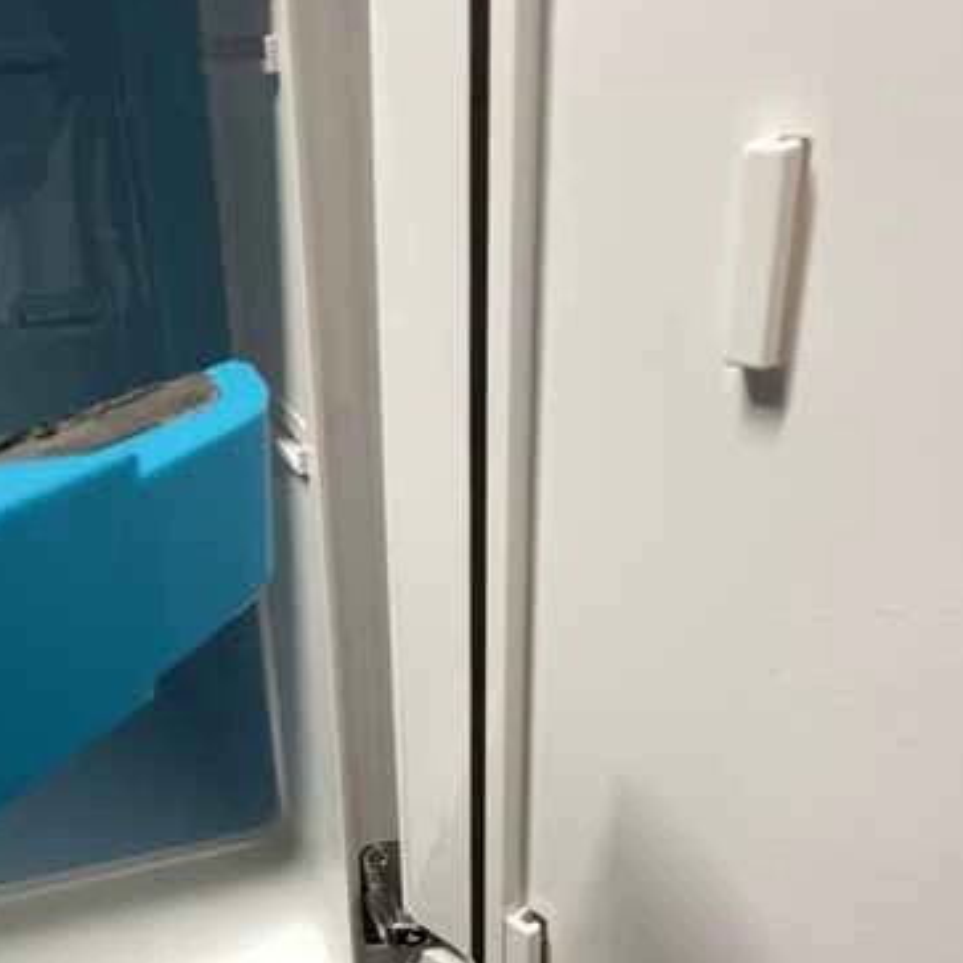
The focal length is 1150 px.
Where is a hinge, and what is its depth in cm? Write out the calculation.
Location: (391, 927)
Edges: (366, 848), (402, 945)
Size in the image = sqrt((402 - 366)^2 + (945 - 848)^2) = 103 px
True size: about 2.9 cm
Distance from the camera = focal length * true size / size in the image = 1150 * 2.9 / 103 = 32.4 cm
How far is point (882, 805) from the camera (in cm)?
19.6
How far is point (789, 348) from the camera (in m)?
0.182
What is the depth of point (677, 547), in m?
0.211
